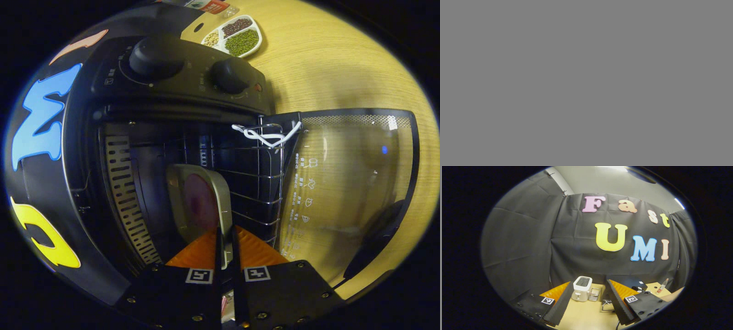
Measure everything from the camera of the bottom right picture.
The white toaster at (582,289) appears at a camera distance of 42.7cm.
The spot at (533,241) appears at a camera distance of 52.3cm.
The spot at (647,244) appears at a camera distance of 64.0cm.
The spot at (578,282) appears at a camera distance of 50.9cm.
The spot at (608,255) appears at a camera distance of 73.5cm.
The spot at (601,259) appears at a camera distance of 75.2cm.
